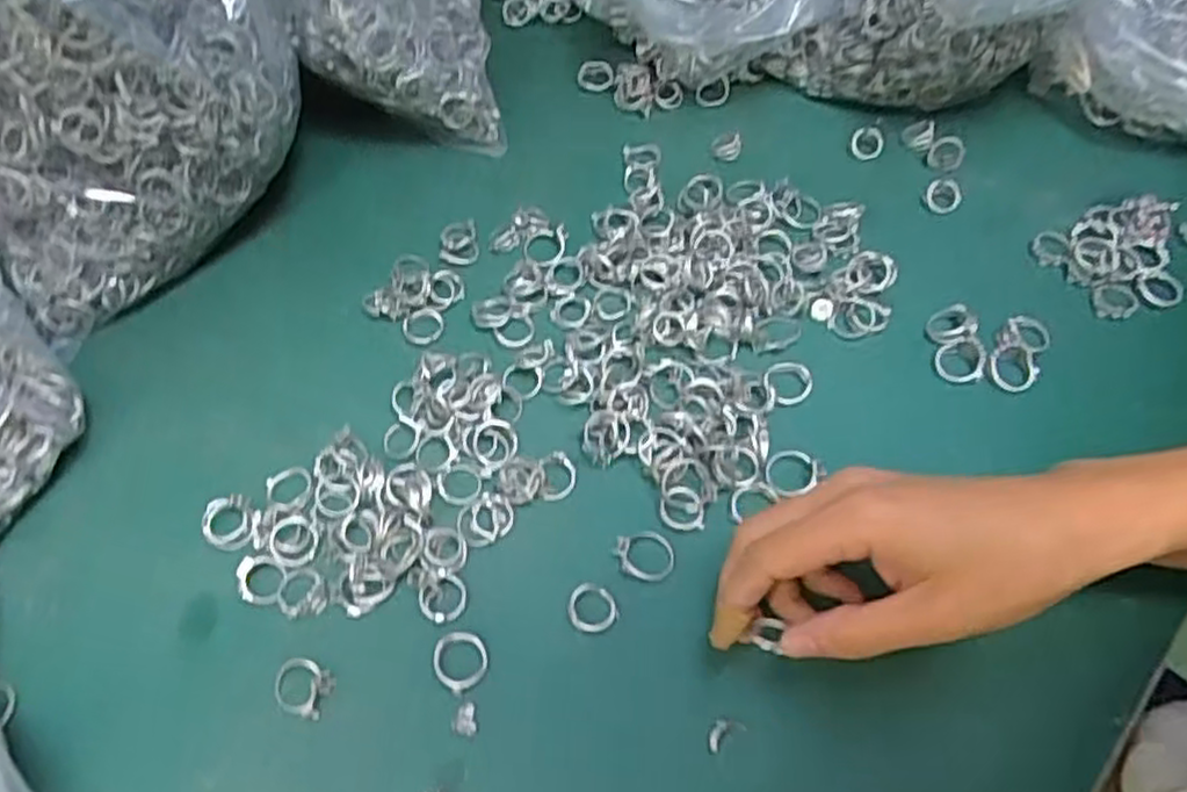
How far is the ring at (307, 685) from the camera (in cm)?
34.6
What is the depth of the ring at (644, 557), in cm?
36.4
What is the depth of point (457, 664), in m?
0.344
